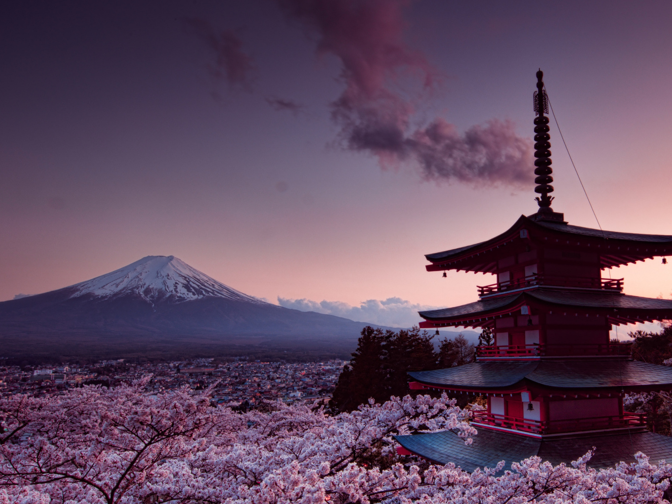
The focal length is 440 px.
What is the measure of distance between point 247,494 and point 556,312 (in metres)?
8.97

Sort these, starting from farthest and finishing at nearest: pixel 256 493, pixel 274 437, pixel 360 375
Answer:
1. pixel 360 375
2. pixel 274 437
3. pixel 256 493

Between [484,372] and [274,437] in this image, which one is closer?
[484,372]

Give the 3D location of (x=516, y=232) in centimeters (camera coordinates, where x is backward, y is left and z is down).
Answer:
(-1168, -496, -54)

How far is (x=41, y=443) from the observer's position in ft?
34.5

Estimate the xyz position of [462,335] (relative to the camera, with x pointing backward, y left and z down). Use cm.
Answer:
(-6395, -1899, 1251)

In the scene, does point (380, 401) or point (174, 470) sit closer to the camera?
point (174, 470)

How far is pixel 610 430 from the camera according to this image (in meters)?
11.6

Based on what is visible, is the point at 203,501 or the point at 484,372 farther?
the point at 484,372

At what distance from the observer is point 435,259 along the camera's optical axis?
14.8 meters

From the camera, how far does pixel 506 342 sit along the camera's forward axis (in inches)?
534

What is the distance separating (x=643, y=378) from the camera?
37.4ft

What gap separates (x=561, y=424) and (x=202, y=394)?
11.8m

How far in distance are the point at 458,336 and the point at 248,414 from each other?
4408 centimetres

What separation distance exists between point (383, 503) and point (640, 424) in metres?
8.87

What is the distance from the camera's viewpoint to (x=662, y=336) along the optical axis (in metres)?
28.6

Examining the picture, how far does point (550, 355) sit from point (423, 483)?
4.95 meters

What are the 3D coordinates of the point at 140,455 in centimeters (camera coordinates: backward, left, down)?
(-974, 418, 441)

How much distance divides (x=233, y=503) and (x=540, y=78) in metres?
15.1

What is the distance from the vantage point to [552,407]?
1133cm

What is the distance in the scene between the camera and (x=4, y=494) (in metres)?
7.48

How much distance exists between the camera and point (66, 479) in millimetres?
10388

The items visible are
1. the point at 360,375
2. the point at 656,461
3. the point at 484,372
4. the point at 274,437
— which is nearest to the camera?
the point at 656,461
